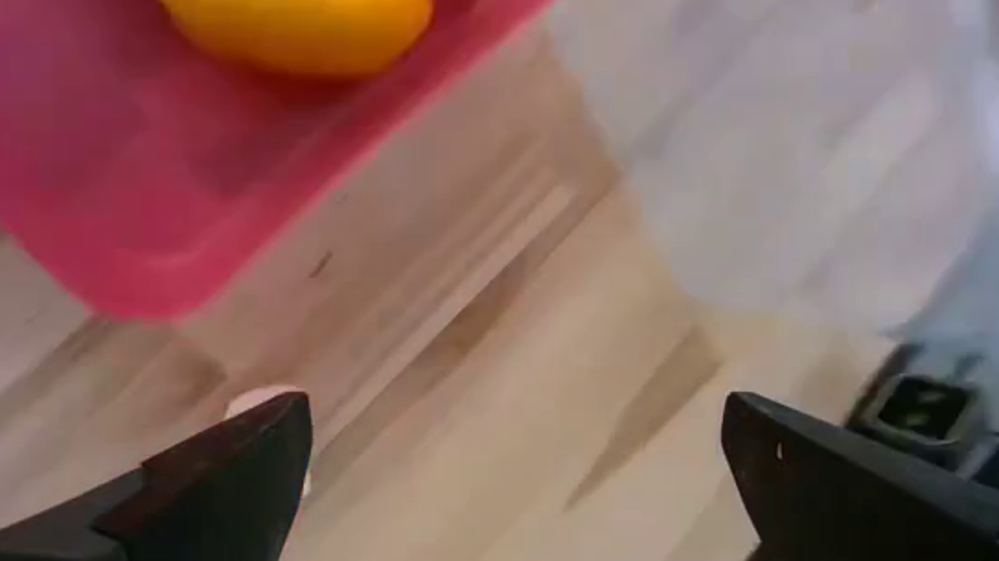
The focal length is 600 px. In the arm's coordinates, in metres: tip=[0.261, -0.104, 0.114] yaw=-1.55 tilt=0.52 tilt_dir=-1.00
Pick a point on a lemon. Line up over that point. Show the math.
Lemon: pixel (328, 30)
Where the gripper would land: (351, 346)
Gap right in the image ≈ -0.017 m
Gap up in the image ≈ 0.094 m
Image right, in the arm's axes = (cos(yaw), sin(yaw)) = (cos(-1.55), sin(-1.55)) = (0.021, -1.000)
Image up, in the arm's axes = (-sin(yaw), cos(yaw)) = (1.000, 0.021)
Move = gap right × image right + gap up × image up = -0.017 × (0.021, -1.000) + 0.094 × (1.000, 0.021) = (0.094, 0.019) m
Target = tip + move = (0.261, -0.104) + (0.094, 0.019) = (0.355, -0.085) m
Length of the move = √(0.094² + 0.019²) = 0.096 m
Lined up to begin with (within 0.02 m)? 0.096 ≥ 0.02, so no
